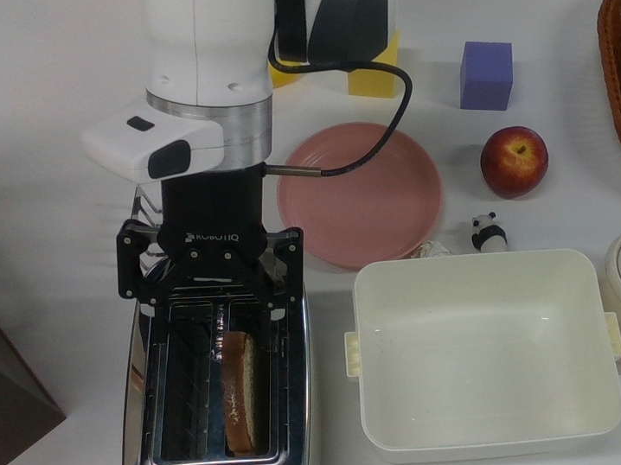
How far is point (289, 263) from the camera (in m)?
0.612
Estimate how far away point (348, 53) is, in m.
0.588
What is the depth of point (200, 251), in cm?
59.5
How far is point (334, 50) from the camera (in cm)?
58.8
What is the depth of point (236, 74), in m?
0.514
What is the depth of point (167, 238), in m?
0.595
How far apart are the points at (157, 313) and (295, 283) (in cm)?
11.5
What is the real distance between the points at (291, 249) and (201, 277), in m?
0.076
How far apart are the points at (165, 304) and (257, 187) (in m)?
0.141
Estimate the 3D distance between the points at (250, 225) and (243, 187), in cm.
3.4
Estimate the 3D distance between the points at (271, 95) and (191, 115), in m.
0.062
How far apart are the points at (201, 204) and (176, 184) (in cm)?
2.3
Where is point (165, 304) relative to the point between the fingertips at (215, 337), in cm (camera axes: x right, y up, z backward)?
-3.8, 2.9, 1.6
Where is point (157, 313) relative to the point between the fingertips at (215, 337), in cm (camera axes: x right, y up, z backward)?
-4.0, 2.3, 2.9
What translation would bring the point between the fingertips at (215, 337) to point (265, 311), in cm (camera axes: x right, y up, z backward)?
4.6, 2.4, 2.1
